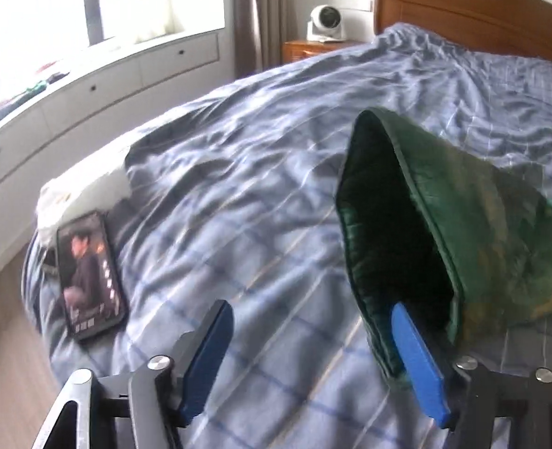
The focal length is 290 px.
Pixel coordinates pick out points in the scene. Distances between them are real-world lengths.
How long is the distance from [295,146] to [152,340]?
316 mm

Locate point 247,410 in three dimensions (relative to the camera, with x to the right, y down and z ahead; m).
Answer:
(-0.024, 0.132, 0.175)

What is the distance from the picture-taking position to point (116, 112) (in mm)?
1351

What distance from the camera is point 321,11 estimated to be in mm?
1534

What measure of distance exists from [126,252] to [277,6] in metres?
2.148

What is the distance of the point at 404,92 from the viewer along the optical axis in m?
0.624

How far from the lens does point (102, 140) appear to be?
135.0cm

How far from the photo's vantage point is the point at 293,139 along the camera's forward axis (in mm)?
428

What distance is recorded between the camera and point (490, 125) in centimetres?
50.7

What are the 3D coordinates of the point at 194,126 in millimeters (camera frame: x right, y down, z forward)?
(-162, -188, 520)

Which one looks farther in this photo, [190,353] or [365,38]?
[365,38]

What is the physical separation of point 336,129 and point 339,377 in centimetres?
38.1

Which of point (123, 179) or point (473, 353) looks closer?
point (473, 353)

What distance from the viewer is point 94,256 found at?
284 mm

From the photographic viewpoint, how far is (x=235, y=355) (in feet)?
0.668

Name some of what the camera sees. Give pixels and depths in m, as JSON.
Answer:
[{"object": "phone", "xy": [88, 277], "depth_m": 0.268}]

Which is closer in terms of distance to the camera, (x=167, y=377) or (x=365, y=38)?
(x=167, y=377)

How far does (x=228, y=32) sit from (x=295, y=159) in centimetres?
186.9
